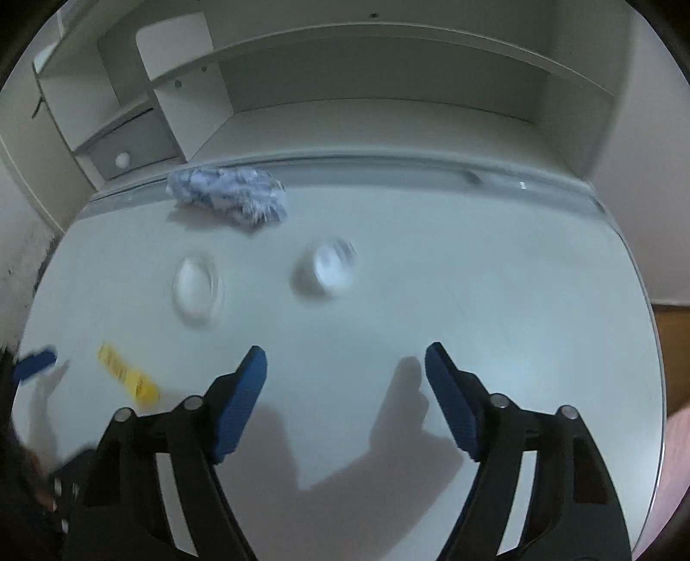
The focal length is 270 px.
- What's the distance between the desk at <475, 281> and the spot at <332, 268> (centimetres)?
- 8.7 centimeters
- which of the spot at <196, 287> and the yellow wrapper at <127, 378> does the camera see from farther away
- The spot at <196, 287>
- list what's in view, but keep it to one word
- Clutter
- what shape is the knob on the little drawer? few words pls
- small and round
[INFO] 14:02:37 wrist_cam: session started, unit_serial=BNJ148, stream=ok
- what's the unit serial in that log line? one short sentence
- The unit serial is BNJ148.
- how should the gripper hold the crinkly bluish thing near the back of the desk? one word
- Gently
